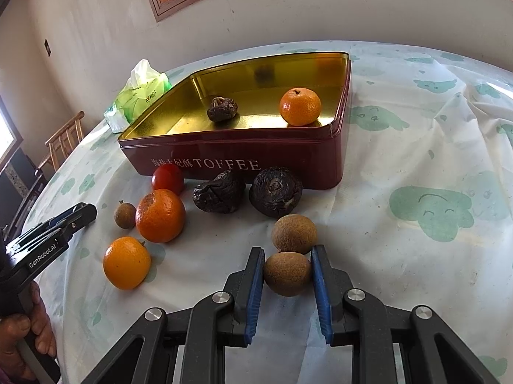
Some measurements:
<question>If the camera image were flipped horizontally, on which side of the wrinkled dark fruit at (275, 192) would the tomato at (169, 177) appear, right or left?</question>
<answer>Right</answer>
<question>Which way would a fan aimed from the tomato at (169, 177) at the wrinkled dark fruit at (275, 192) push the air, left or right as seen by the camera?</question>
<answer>Right</answer>
